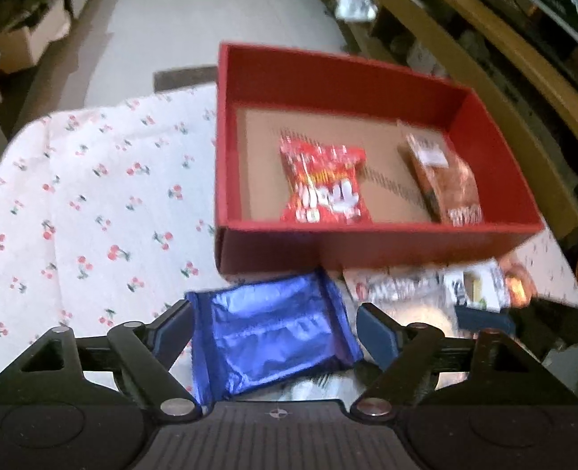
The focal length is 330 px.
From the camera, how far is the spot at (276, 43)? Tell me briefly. Somewhere near 917 mm.
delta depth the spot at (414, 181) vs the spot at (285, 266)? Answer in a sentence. The gap is 87 mm.
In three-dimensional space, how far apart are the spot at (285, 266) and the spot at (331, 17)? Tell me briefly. 1248 mm
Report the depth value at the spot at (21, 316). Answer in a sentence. It's about 173 mm away.
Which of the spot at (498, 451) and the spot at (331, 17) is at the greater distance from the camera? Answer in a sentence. It's the spot at (331, 17).
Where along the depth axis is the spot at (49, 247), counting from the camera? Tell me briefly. Maybe 202 mm.
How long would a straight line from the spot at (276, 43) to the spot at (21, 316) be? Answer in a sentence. That's roughly 1002 mm.
